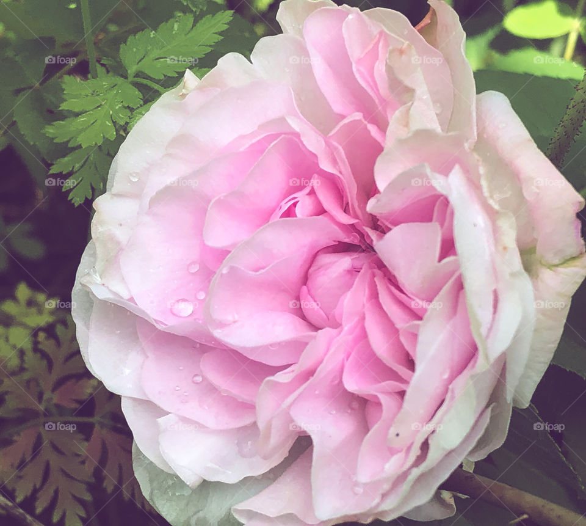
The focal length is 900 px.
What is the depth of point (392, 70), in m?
0.125
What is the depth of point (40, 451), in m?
0.188
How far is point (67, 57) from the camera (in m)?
0.184
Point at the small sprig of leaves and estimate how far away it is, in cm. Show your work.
Position in the image: (125, 95)
Endpoints: (54, 172), (220, 11)
Apparent span = sqrt((220 - 54)^2 + (172 - 11)^2) = 231 px
Physical span ≈ 4.3 cm
Depth = focal length * physical span / apparent span = 900 * 4.3 / 231 = 16.8 cm
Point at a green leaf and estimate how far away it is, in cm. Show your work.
Position in the image: (173, 45)
Endpoints: (124, 65), (231, 17)
Apparent span = sqrt((231 - 124)^2 + (65 - 17)^2) = 117 px
Physical span ≈ 2.2 cm
Depth = focal length * physical span / apparent span = 900 * 2.2 / 117 = 16.9 cm
